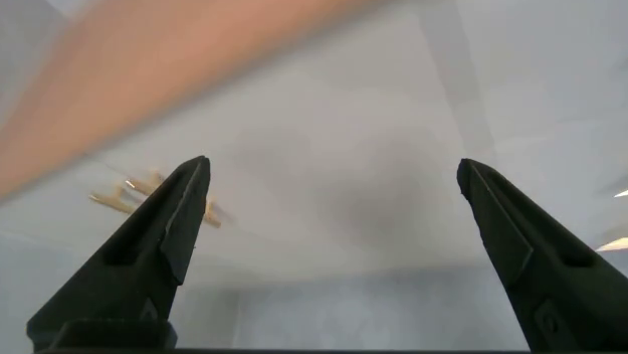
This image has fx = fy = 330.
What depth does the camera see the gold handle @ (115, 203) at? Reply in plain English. From the lens, the gold handle @ (115, 203) is about 45.8 centimetres away.
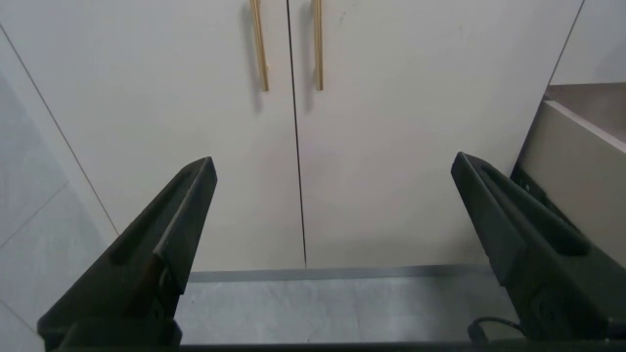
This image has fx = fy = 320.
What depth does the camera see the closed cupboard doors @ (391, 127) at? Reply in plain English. From the lens, the closed cupboard doors @ (391, 127) is about 53.4 centimetres away.
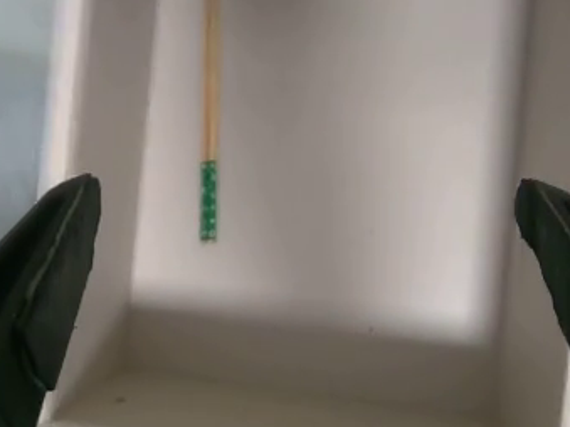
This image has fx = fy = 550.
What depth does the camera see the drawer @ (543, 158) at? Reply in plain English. From the lens, the drawer @ (543, 158) is about 39.0 centimetres away.
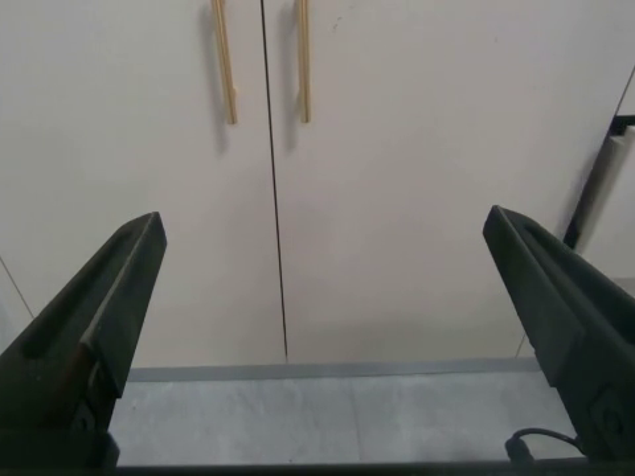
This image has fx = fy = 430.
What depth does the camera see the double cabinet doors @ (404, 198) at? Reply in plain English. From the lens, the double cabinet doors @ (404, 198) is about 56.3 centimetres away.
